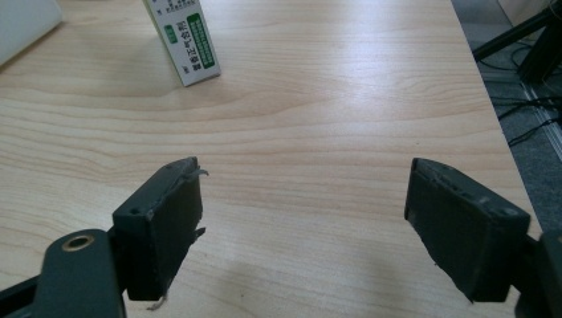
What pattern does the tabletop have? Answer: It has a light wood grain pattern with wavy lines.
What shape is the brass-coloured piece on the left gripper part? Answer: It is a round ring.
Checking: how far is the box at pixel 182,40 from my camera right now? I need it in meters. Answer: 0.181 metres
Which is closer to the camera if you compare the spot at pixel 371,294 and the spot at pixel 69,168? Answer: the spot at pixel 371,294
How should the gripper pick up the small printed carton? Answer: Grip it gently by its opposite sides so that it doesn't get crushed.
